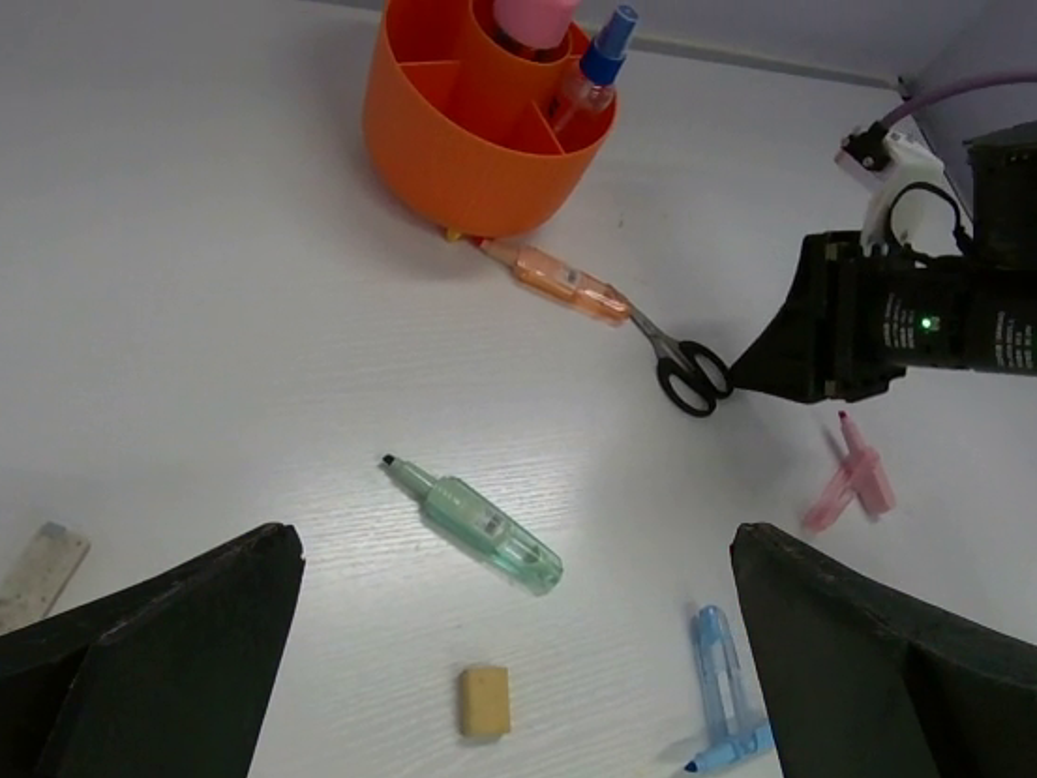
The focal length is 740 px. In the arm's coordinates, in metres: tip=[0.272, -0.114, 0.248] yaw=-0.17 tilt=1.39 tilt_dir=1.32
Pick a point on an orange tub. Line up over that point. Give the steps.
Orange tub: at (460, 139)
Where the gripper would land: (343, 710)
Gap right in the picture ≈ 0.016 m
Gap up in the picture ≈ 0.287 m
Picture right, in the arm's axes = (cos(yaw), sin(yaw)) = (cos(-0.17), sin(-0.17)) = (0.986, -0.169)
Picture up, in the arm's axes = (-sin(yaw), cos(yaw)) = (0.169, 0.986)
Move = gap right * picture right + gap up * picture up = 0.016 * (0.986, -0.169) + 0.287 * (0.169, 0.986) = (0.064, 0.280) m
New position = tip + move = (0.272, -0.114) + (0.064, 0.280) = (0.336, 0.166) m
Length of the move = sqrt(0.064^2 + 0.280^2) = 0.287 m
Lined up already (within 0.02 m)? 0.287 >= 0.02, so no
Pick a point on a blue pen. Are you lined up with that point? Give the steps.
Blue pen: at (739, 737)
Where the gripper would land: (343, 710)
Gap right in the picture ≈ 0.216 m
Gap up in the picture ≈ -0.005 m
Picture right, in the arm's axes = (cos(yaw), sin(yaw)) = (cos(-0.17), sin(-0.17)) = (0.986, -0.169)
Picture up, in the arm's axes = (-sin(yaw), cos(yaw)) = (0.169, 0.986)
Move = gap right * picture right + gap up * picture up = 0.216 * (0.986, -0.169) + (-0.005) * (0.169, 0.986) = (0.212, -0.041) m
New position = tip + move = (0.272, -0.114) + (0.212, -0.041) = (0.484, -0.155) m
Length of the move = sqrt(0.212^2 + (-0.041)^2) = 0.216 m
Lined up (within 0.02 m)? 0.216 >= 0.02, so no
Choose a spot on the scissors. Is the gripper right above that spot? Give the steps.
Scissors: at (694, 381)
Where the gripper would land: (343, 710)
Gap right in the picture ≈ 0.214 m
Gap up in the picture ≈ 0.231 m
Picture right, in the arm's axes = (cos(yaw), sin(yaw)) = (cos(-0.17), sin(-0.17)) = (0.986, -0.169)
Picture up, in the arm's axes = (-sin(yaw), cos(yaw)) = (0.169, 0.986)
Move = gap right * picture right + gap up * picture up = 0.214 * (0.986, -0.169) + 0.231 * (0.169, 0.986) = (0.250, 0.192) m
New position = tip + move = (0.272, -0.114) + (0.250, 0.192) = (0.522, 0.078) m
Length of the move = sqrt(0.250^2 + 0.192^2) = 0.315 m
Lined up (within 0.02 m)? 0.315 >= 0.02, so no
